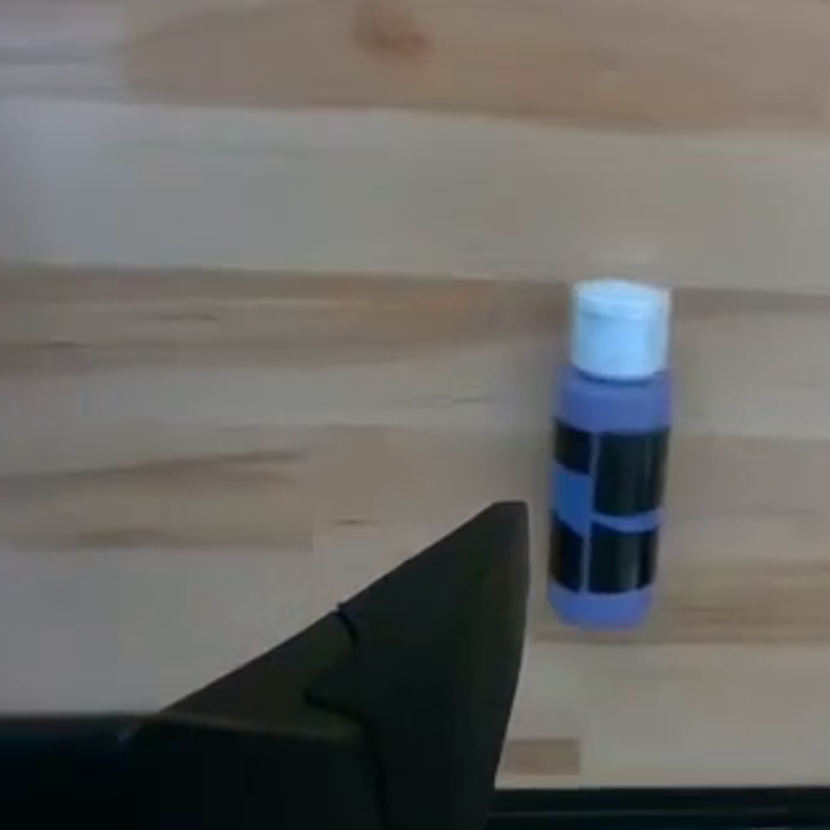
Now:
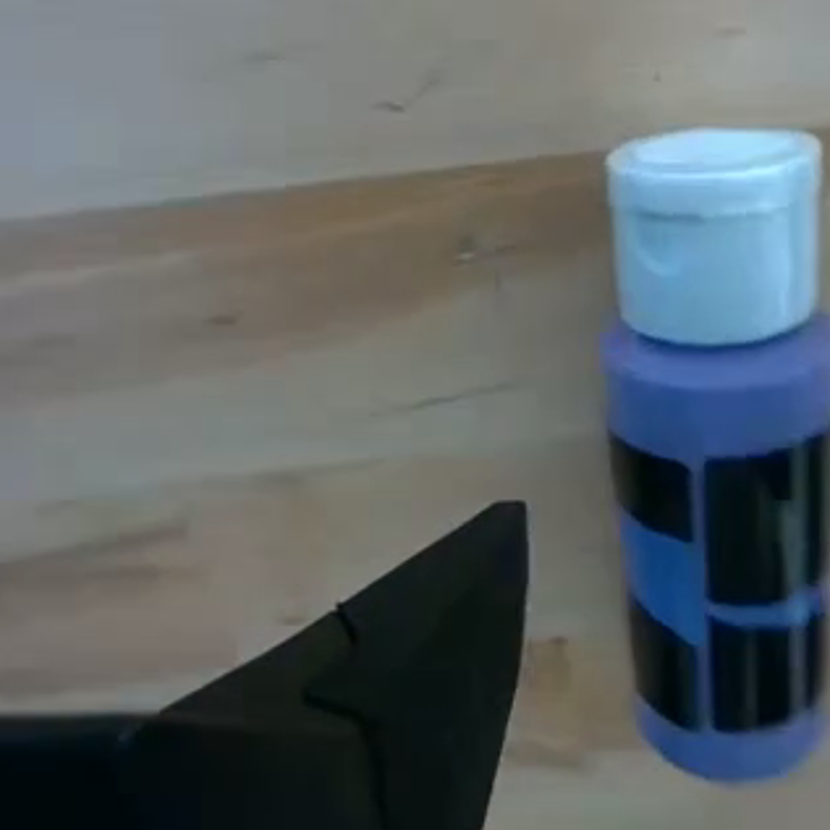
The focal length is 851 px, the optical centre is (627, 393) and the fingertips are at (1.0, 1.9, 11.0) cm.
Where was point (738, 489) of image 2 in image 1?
[615, 450]
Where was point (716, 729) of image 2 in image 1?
[589, 591]
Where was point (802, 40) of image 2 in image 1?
[672, 246]
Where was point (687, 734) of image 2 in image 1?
[571, 594]
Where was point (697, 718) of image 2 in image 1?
[579, 584]
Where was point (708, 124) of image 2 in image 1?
[620, 277]
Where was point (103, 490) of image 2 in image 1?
[263, 423]
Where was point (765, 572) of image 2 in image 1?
[624, 498]
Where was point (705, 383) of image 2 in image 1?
[604, 395]
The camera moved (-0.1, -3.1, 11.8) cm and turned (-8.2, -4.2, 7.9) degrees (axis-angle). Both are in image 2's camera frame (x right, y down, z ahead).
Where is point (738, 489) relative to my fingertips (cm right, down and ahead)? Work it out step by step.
In image 1: (615, 450)
Lens distortion: small
With the camera's turn undone = (615, 450) rotated by (8.2, 4.2, -7.9) degrees = (677, 325)
Disparity in y = 325 - 489 = -164 px
Pixels from centre = 325 - 393 = -68 px
Depth = (focal length * move down - pixels from centre * move ahead) / disparity = (851 * (-3.1) - (-68) * 11.8) / (-164) = (-2638.1 - (-802.4)) / (-164) = -1835.7 / (-164) = 11.2 cm
Right of the camera = (x - centre x) * depth / focal length = (738 - 627) * 11.2 / 851 = 1.5 cm
Down from the camera = (y - centre y) * depth / focal length = (489 - 393) * 11.2 / 851 = 1.3 cm
From the fingertips = (right, down, depth) - fingertips = (1.5, 1.3, 11.2) - (1.0, 1.9, 11.0) = (0.5, -0.6, 0.2) cm
Between the fingers? yes
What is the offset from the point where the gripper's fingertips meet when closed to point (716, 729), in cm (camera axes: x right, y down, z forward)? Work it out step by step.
In image 1: (589, 591)
Lens distortion: small
With the camera's turn undone = (589, 591) rotated by (8.2, 4.2, -7.9) degrees = (670, 465)
Disparity in y = 465 - 729 = -264 px
Pixels from centre = 465 - 393 = 72 px
Depth = (focal length * move down - pixels from centre * move ahead) / disparity = (851 * (-3.1) - 72 * 11.8) / (-264) = (-2638.1 - 849.6) / (-264) = -3487.7 / (-264) = 13.2 cm
Right of the camera = (x - centre x) * depth / focal length = (716 - 627) * 13.2 / 851 = 1.4 cm
Down from the camera = (y - centre y) * depth / focal length = (729 - 393) * 13.2 / 851 = 5.2 cm
From the fingertips = (right, down, depth) - fingertips = (1.4, 5.2, 13.2) - (1.0, 1.9, 11.0) = (0.4, 3.3, 2.2) cm
Between the fingers? no
